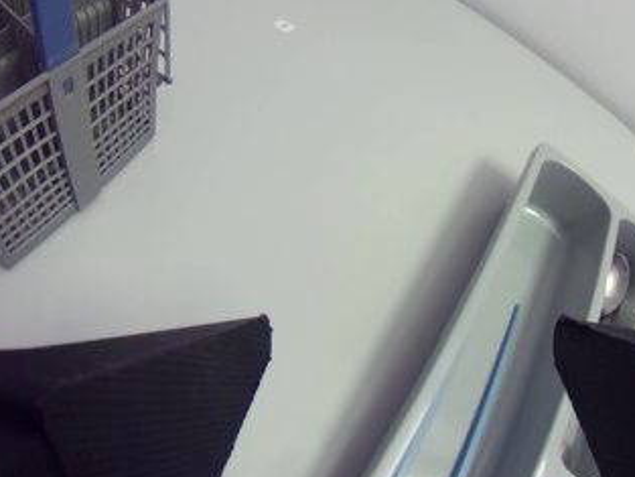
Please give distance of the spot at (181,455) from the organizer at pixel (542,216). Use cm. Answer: ~37.4cm
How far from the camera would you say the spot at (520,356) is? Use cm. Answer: ~29.7cm
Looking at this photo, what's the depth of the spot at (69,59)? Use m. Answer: ~0.175m
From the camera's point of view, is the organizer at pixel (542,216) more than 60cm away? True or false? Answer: false
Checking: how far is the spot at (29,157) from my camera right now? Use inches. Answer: ~7.6in
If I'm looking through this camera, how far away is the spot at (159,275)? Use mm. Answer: ~267mm
